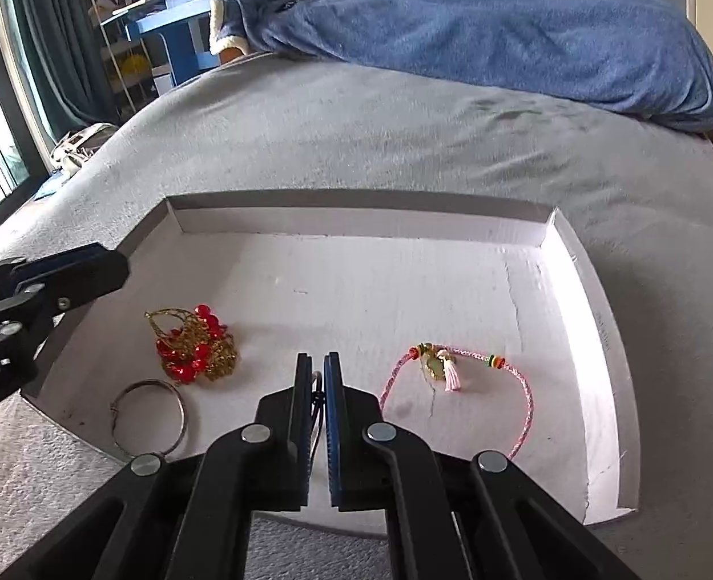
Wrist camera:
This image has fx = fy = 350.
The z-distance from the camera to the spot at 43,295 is 3.5 inches.
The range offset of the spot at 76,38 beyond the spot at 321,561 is 35.8 inches.
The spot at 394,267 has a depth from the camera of 8.7 inches.
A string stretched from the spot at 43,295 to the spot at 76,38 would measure 81.9 inches.
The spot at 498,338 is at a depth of 7.1 inches.
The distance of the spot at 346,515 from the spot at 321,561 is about 0.9 inches.
